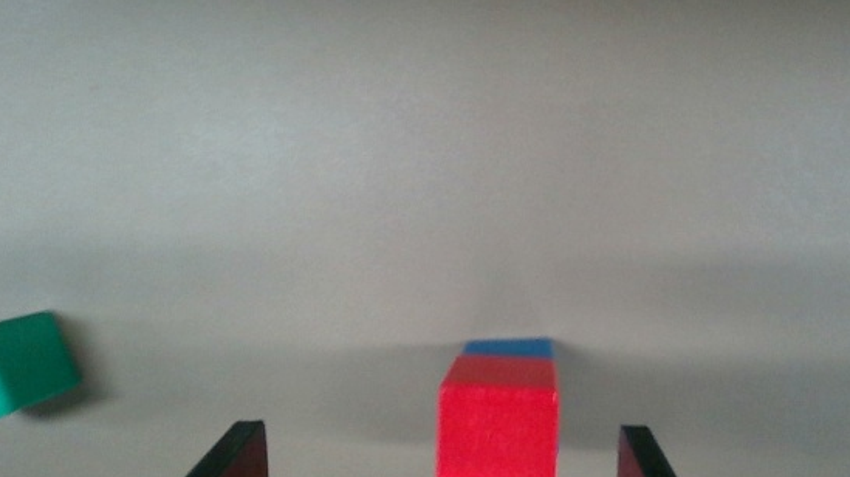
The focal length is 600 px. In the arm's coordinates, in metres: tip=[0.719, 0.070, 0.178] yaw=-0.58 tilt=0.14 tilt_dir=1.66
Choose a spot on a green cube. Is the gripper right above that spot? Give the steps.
Green cube: at (27, 364)
Where the gripper would land: (493, 325)
Offset right in the image: about -0.259 m
Offset up in the image: about -0.018 m
Image right, in the arm's axes = (cos(yaw), sin(yaw)) = (cos(-0.58), sin(-0.58)) = (0.836, -0.548)
Image up, in the arm's axes = (-sin(yaw), cos(yaw)) = (0.548, 0.836)
Move = offset right * image right + offset up * image up = -0.259 * (0.836, -0.548) + (-0.018) * (0.548, 0.836) = (-0.226, 0.127) m
Target = tip + move = (0.719, 0.070) + (-0.226, 0.127) = (0.493, 0.197) m
Distance to move = sqrt((-0.226)^2 + 0.127^2) = 0.259 m
Lined up (within 0.02 m)? 0.259 >= 0.02, so no
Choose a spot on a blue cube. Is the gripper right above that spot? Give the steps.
Blue cube: at (510, 349)
Where the gripper would land: (493, 325)
Offset right in the image: about 0.010 m
Offset up in the image: about -0.010 m
Image right, in the arm's axes = (cos(yaw), sin(yaw)) = (cos(-0.58), sin(-0.58)) = (0.836, -0.548)
Image up, in the arm's axes = (-sin(yaw), cos(yaw)) = (0.548, 0.836)
Move = offset right * image right + offset up * image up = 0.010 * (0.836, -0.548) + (-0.010) * (0.548, 0.836) = (0.003, -0.014) m
Target = tip + move = (0.719, 0.070) + (0.003, -0.014) = (0.722, 0.056) m
Distance to move = sqrt(0.003^2 + (-0.014)^2) = 0.014 m
Lined up (within 0.02 m)? 0.014 < 0.02, so yes
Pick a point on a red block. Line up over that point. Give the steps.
Red block: at (499, 434)
Where the gripper would land: (493, 325)
Offset right in the image: about 0.008 m
Offset up in the image: about -0.031 m
Image right, in the arm's axes = (cos(yaw), sin(yaw)) = (cos(-0.58), sin(-0.58)) = (0.836, -0.548)
Image up, in the arm's axes = (-sin(yaw), cos(yaw)) = (0.548, 0.836)
Move = offset right * image right + offset up * image up = 0.008 * (0.836, -0.548) + (-0.031) * (0.548, 0.836) = (-0.010, -0.030) m
Target = tip + move = (0.719, 0.070) + (-0.010, -0.030) = (0.709, 0.040) m
Distance to move = sqrt((-0.010)^2 + (-0.030)^2) = 0.032 m
Lined up before moving (within 0.02 m)? 0.032 >= 0.02, so no
